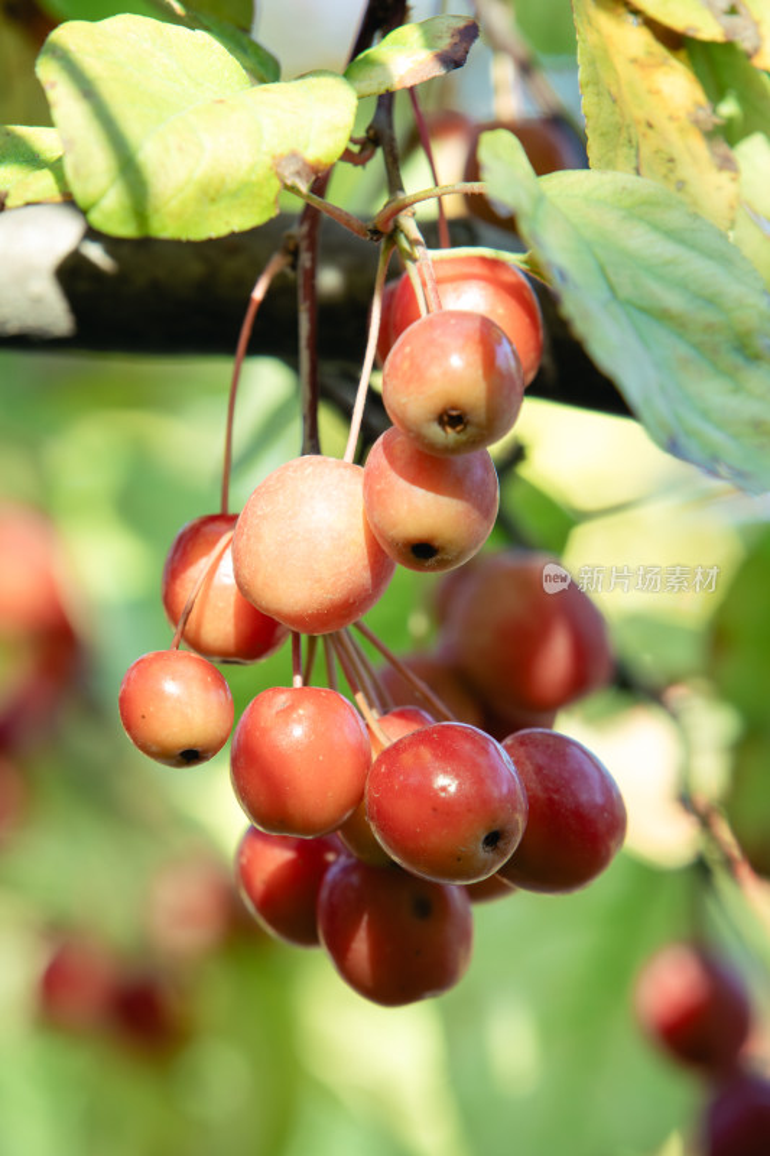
> Can you tell me whether the crabapple cluster at x=390, y=752 or the fruit stem at x=243, y=346 is closer to the camera?
the crabapple cluster
> Can you tell me whether the green leaf at x=182, y=129 or the spot at pixel x=155, y=317 is closer to the camera?
the green leaf at x=182, y=129
> Can you tell me whether the spot at pixel x=437, y=899 or the spot at pixel x=710, y=434 is closer to the camera?
the spot at pixel x=710, y=434
> Find the distance between the thin stalk at x=370, y=351 and the camera. Roughly is fine.
219 mm
> i need the depth for the red crabapple at x=309, y=546
Roughly is fine.
210 mm
> Report the depth value at the spot at pixel x=266, y=520. Roughly is fine.
212 mm
> how far between the green leaf at x=182, y=129 and the thin stalk at x=370, y=351
Roughly is fine.
35 mm
